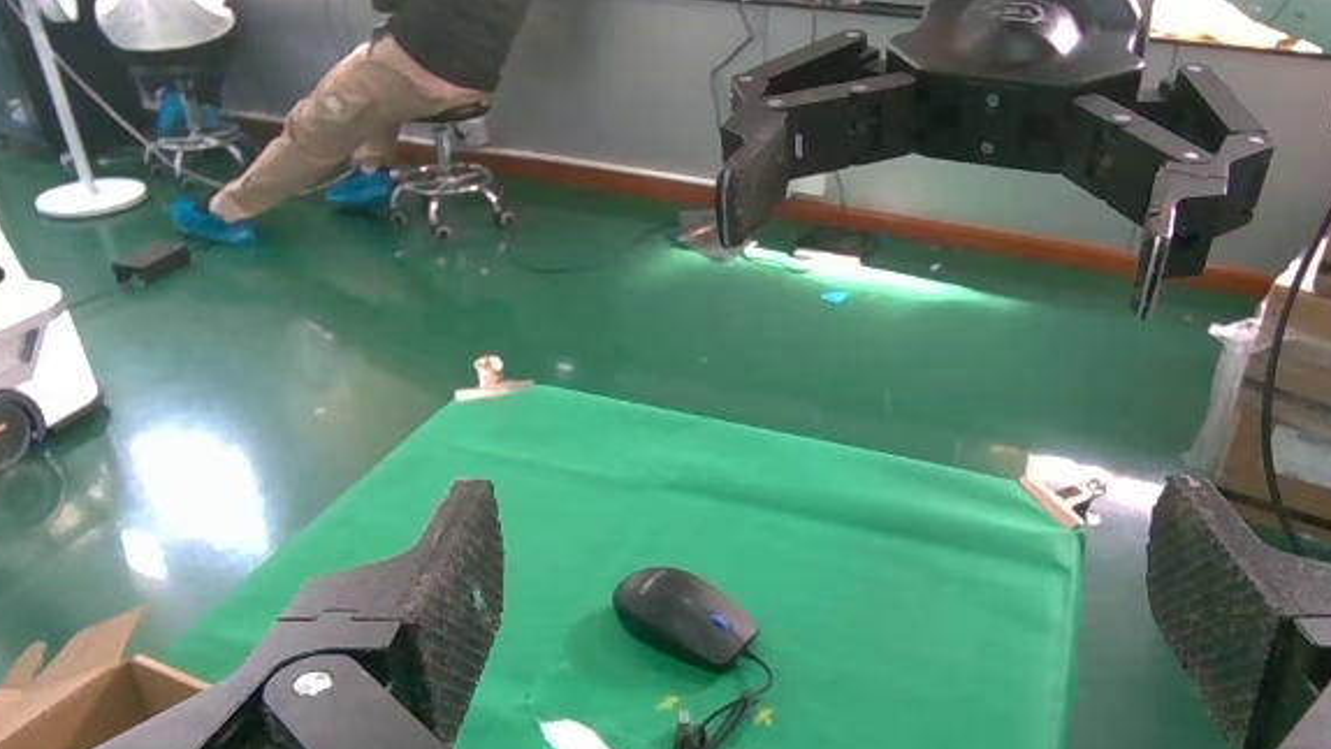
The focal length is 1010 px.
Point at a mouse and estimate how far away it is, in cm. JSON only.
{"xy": [685, 615], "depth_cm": 68.3}
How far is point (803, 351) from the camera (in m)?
2.731
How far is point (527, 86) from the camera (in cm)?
355.1
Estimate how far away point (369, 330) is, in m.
2.763
